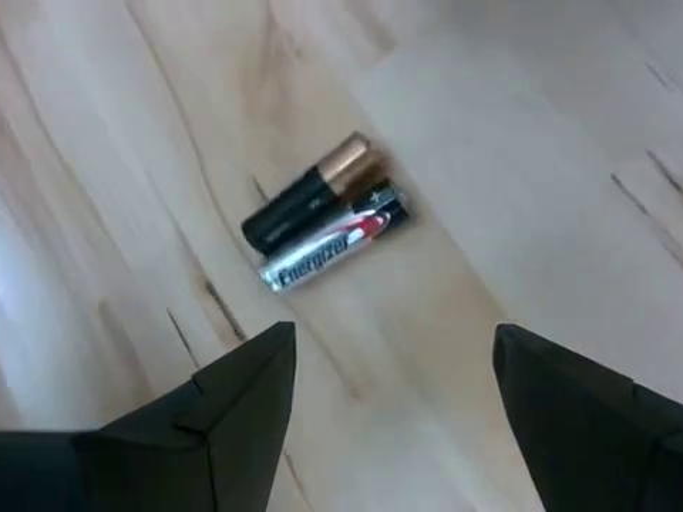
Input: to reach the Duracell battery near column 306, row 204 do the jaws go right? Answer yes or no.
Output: no
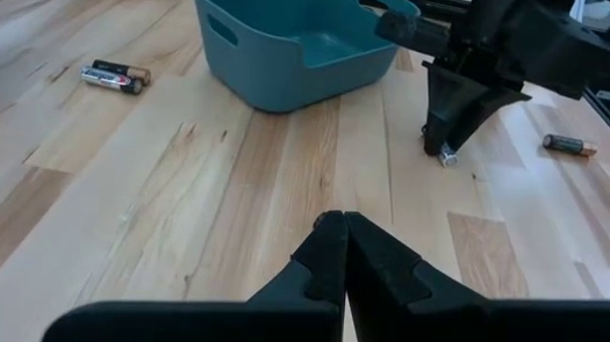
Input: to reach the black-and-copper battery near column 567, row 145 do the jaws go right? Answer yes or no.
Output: yes
